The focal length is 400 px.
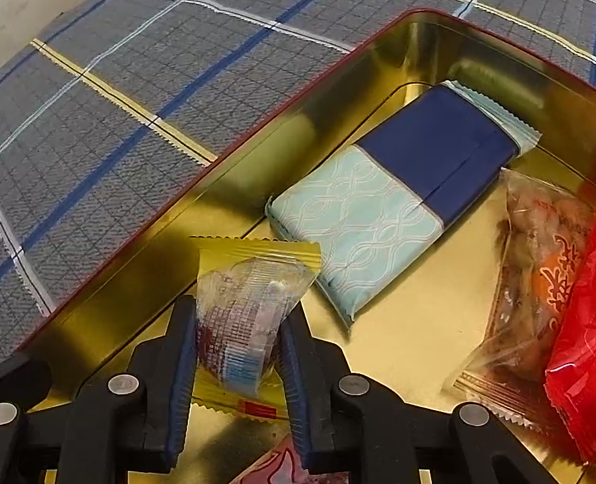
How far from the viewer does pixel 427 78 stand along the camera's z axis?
0.18 meters

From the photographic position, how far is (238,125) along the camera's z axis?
20.5 centimetres

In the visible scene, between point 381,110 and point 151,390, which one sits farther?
point 381,110

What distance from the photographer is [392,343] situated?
0.482 feet

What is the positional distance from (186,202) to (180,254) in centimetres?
2.2

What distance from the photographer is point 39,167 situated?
211 mm

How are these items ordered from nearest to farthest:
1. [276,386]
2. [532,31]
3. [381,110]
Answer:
[276,386], [381,110], [532,31]

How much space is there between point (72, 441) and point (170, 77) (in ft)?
0.75

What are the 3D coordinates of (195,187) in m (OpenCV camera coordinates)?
(-0.033, -0.017, 0.125)

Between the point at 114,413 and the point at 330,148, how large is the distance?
137 millimetres

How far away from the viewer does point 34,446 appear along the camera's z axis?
5.9 cm

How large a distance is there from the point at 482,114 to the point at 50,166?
0.794 ft

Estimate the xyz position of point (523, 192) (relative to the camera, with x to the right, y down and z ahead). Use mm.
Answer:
(93, -17, 145)

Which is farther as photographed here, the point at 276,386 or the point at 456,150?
the point at 456,150

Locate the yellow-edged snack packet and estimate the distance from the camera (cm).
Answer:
(246,316), 10.7 cm

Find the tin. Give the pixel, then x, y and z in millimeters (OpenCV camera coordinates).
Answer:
(364, 48), at (29, -77, 149)

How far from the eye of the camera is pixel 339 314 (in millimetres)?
154

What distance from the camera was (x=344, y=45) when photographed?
22.4 centimetres

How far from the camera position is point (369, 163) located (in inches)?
6.30
